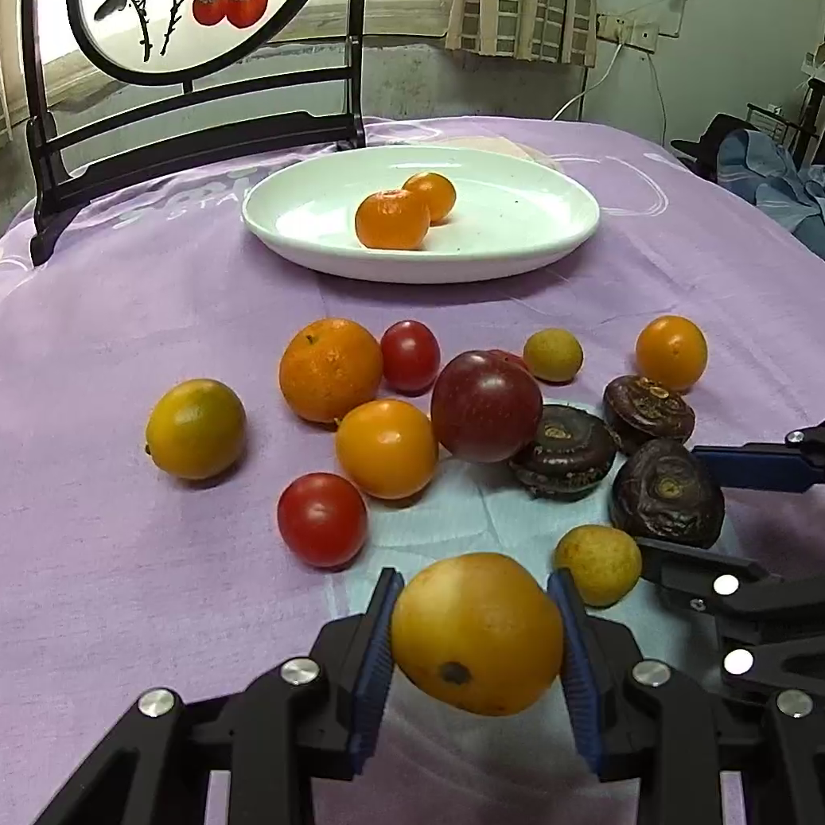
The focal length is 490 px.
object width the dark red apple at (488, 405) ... 3.6 centimeters
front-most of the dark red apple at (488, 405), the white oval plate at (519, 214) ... the dark red apple
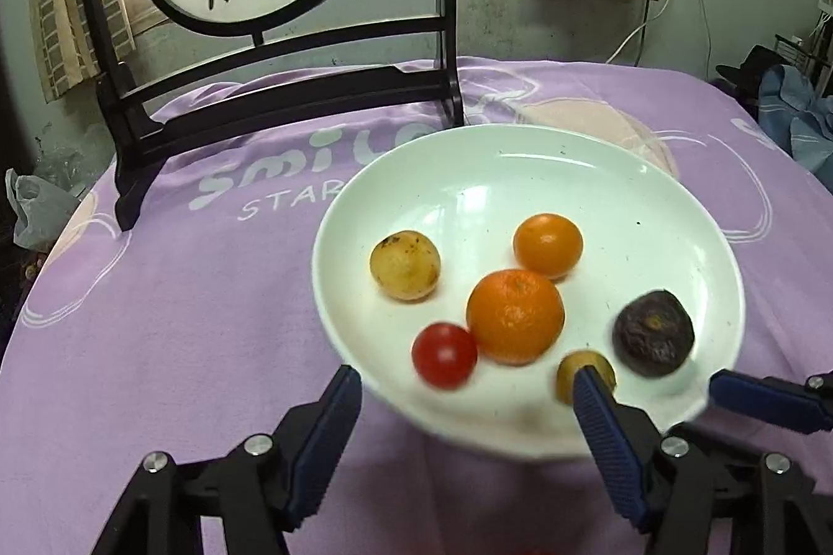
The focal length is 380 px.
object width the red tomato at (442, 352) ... 2.8 centimeters
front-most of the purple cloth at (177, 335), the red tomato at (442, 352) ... the red tomato
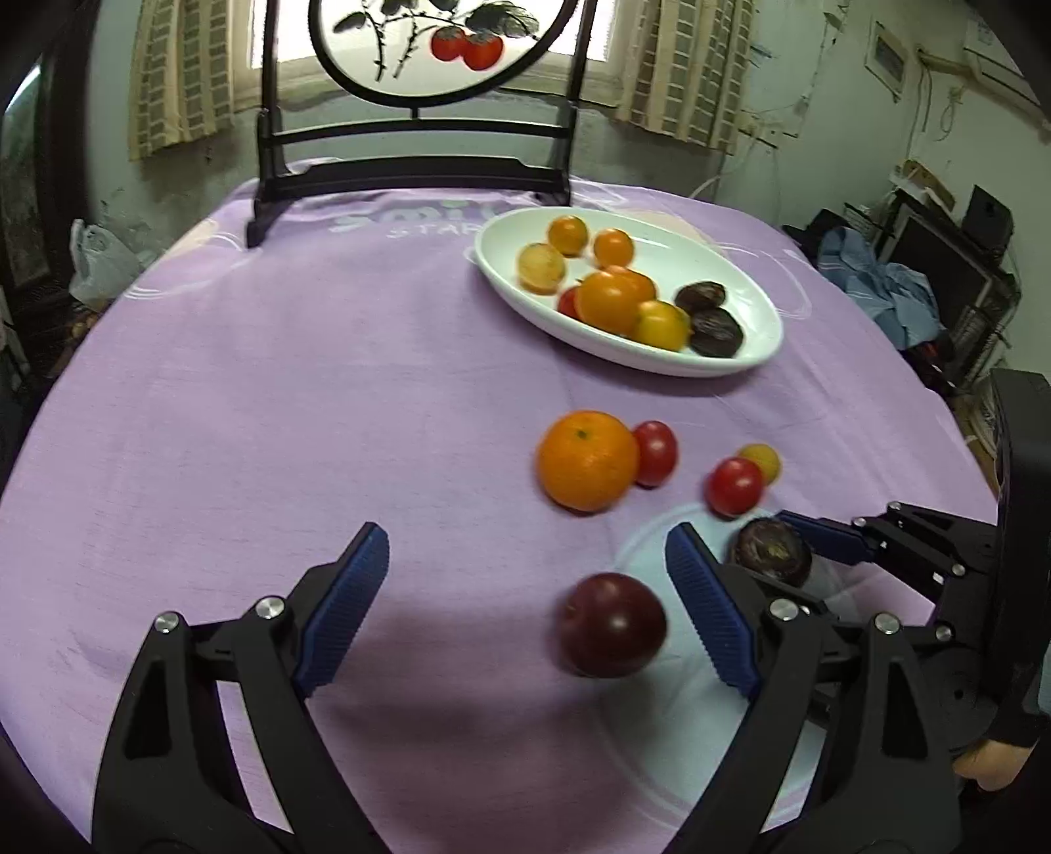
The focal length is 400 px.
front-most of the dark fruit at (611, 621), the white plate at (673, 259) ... the dark fruit
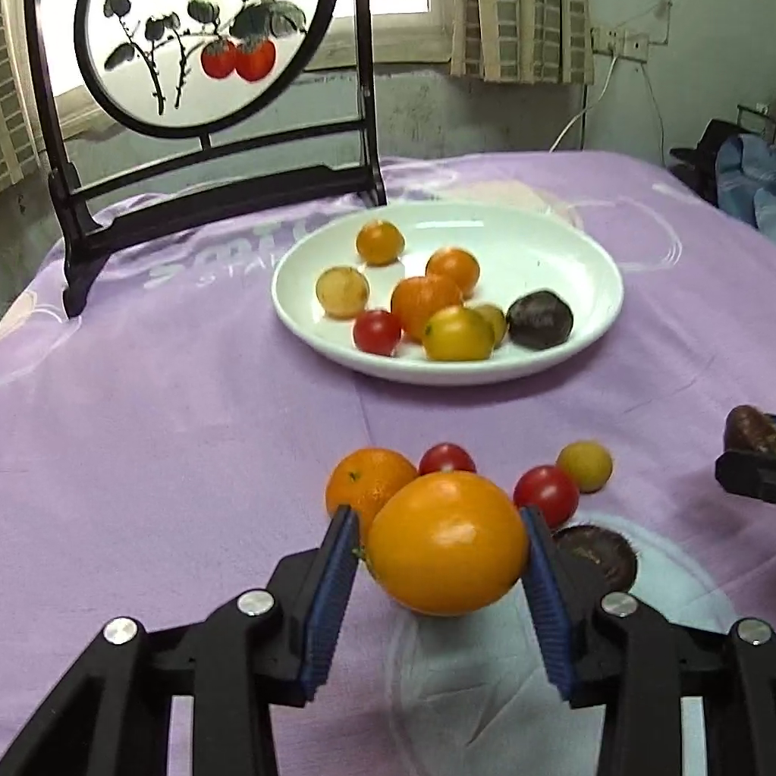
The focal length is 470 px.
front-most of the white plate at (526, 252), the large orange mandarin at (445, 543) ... the large orange mandarin
